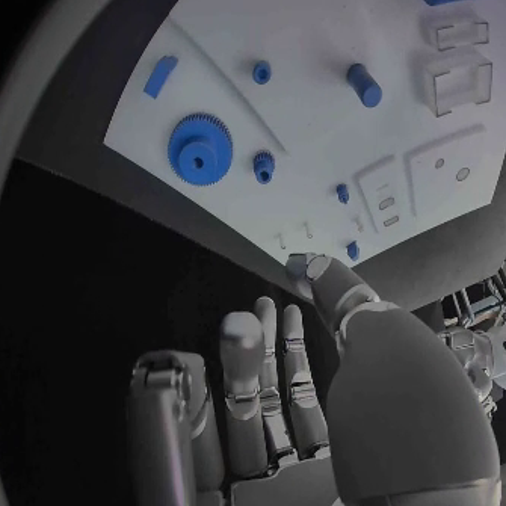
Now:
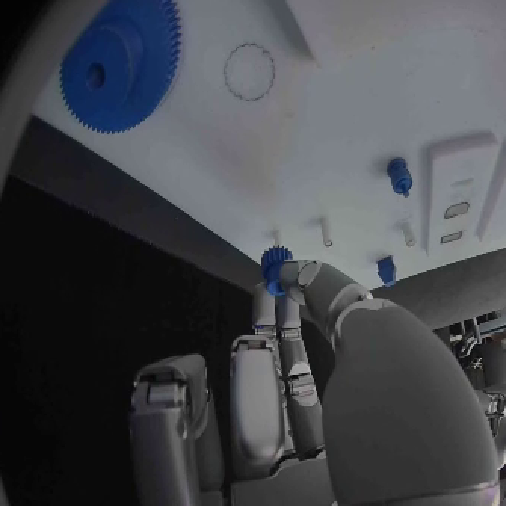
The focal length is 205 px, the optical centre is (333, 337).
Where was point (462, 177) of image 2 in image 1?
[381, 184]
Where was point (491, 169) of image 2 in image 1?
[398, 174]
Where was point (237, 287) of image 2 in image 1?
[256, 273]
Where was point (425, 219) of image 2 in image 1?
[369, 213]
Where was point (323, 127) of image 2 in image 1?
[299, 178]
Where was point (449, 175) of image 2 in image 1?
[372, 185]
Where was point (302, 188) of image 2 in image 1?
[292, 208]
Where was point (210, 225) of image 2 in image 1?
[242, 233]
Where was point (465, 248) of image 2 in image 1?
[408, 226]
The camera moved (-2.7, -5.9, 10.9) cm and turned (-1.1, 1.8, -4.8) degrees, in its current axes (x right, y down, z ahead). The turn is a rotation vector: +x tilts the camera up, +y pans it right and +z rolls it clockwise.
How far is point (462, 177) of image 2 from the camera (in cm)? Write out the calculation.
Match in image 1: (381, 184)
Lens distortion: too large to triangulate
Estimated depth: about 11.1 cm
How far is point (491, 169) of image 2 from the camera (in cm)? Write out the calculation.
Match in image 1: (398, 174)
Lens distortion: too large to triangulate
Estimated depth: about 10.0 cm
